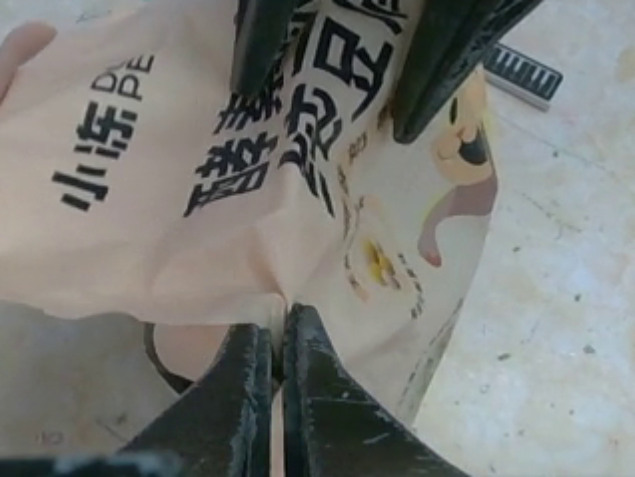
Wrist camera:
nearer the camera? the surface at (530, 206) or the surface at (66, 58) the surface at (66, 58)
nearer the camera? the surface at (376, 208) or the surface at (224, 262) the surface at (224, 262)
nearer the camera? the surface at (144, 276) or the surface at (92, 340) the surface at (144, 276)
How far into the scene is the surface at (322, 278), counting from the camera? around 160 mm
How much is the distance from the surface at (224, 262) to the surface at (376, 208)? around 68 mm
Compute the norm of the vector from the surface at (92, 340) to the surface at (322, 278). around 198 mm
